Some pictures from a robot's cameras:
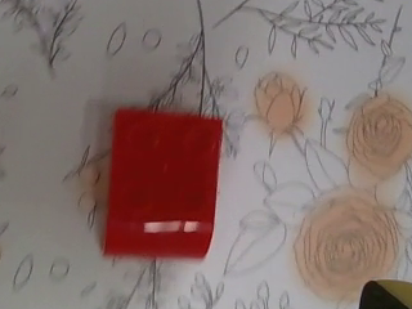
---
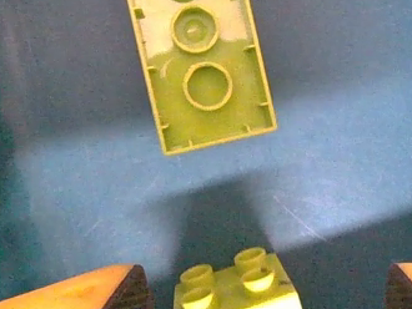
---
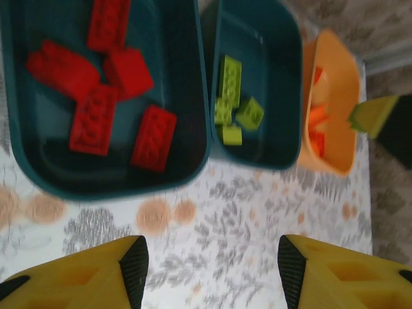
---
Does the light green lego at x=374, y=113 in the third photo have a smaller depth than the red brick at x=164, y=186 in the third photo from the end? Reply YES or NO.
NO
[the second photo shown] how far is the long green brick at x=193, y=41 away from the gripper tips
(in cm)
7 cm
